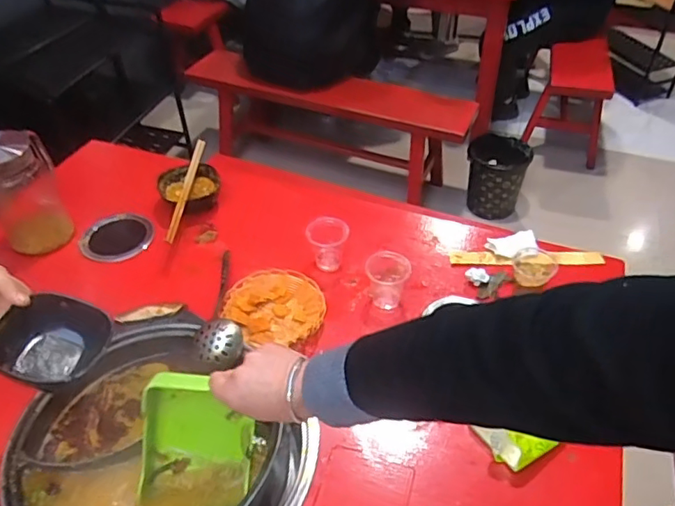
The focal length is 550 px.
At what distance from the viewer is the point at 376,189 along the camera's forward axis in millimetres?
2212

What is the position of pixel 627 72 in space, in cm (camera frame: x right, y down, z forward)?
(131.0, -81.7, 242.5)

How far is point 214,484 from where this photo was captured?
64.1 centimetres

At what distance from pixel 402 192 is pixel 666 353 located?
1971 mm

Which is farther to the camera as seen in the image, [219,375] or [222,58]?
[222,58]

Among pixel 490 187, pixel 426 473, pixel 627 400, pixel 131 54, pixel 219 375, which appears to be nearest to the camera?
pixel 627 400

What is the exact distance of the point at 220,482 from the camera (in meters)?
0.641

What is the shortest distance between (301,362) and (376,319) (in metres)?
0.298

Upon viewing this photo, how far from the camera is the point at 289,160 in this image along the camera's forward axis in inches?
87.31

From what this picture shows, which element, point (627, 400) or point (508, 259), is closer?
point (627, 400)

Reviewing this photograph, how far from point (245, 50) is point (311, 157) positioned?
0.454 m

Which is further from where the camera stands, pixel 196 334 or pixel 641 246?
pixel 641 246

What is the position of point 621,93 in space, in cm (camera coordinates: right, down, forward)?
(127.3, -71.5, 241.0)

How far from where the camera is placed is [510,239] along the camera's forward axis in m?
0.924

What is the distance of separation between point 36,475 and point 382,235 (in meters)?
0.599

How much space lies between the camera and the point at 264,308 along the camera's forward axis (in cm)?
83.9

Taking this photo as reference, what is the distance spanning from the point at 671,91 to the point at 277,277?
7.770 ft

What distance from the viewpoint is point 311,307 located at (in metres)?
0.830

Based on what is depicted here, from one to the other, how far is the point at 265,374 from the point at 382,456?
23.3 centimetres

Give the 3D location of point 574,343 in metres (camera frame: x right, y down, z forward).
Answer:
(0.140, 0.054, 0.321)

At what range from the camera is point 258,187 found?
3.539ft

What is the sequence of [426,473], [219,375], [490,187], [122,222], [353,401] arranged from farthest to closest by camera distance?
[490,187], [122,222], [426,473], [219,375], [353,401]

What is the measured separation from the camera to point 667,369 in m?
0.279
